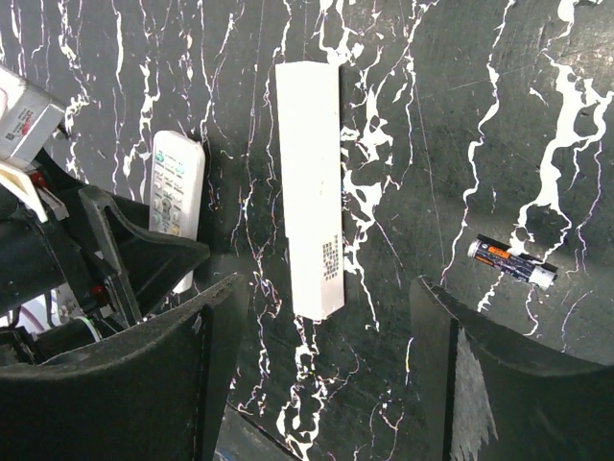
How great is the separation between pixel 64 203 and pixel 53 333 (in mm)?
301

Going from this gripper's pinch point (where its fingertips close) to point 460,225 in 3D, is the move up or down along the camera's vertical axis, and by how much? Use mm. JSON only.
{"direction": "up", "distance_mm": 22}

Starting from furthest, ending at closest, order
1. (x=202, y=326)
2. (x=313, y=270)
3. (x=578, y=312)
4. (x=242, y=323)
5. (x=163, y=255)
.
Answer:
(x=163, y=255), (x=313, y=270), (x=578, y=312), (x=242, y=323), (x=202, y=326)

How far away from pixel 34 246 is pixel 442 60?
254mm

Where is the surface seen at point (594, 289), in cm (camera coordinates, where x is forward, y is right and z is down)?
(18.2, 13.5, 2.8)

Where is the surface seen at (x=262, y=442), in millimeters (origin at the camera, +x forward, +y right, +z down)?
(381, -40, 193)

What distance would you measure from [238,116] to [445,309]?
0.237 metres

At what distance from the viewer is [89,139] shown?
440 mm

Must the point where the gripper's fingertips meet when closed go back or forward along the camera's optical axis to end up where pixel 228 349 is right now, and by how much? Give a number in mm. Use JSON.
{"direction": "back", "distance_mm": 18}

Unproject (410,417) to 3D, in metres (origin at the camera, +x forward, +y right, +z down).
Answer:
(0.268, 0.068, 0.124)

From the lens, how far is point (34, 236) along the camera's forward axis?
0.855 feet

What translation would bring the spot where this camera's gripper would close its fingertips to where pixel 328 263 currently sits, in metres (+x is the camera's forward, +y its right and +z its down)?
(0.108, 0.007, 0.001)

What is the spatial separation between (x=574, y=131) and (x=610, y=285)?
73 millimetres

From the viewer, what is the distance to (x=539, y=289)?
198 mm

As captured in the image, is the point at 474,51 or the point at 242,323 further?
the point at 474,51

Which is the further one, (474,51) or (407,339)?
(407,339)

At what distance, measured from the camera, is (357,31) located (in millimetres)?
228

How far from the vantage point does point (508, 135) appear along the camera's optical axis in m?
0.191

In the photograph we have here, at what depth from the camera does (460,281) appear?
224mm

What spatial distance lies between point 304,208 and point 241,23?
0.135 m

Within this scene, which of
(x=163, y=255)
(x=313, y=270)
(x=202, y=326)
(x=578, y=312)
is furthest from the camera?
(x=163, y=255)

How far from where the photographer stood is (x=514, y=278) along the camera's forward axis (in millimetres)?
205

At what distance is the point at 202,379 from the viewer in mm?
107

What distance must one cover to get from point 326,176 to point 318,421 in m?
0.199

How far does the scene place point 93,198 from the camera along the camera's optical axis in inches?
9.55

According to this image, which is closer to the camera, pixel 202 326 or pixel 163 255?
pixel 202 326

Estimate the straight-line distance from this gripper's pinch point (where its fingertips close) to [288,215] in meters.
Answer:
0.110
